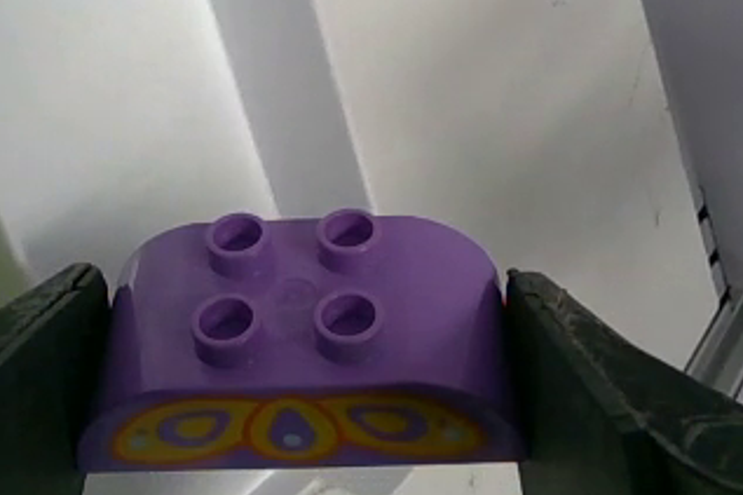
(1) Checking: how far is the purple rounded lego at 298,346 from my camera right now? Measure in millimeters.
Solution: ~120 mm
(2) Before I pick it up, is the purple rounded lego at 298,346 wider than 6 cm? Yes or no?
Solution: No
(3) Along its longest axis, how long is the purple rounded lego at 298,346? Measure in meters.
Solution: ~0.054 m
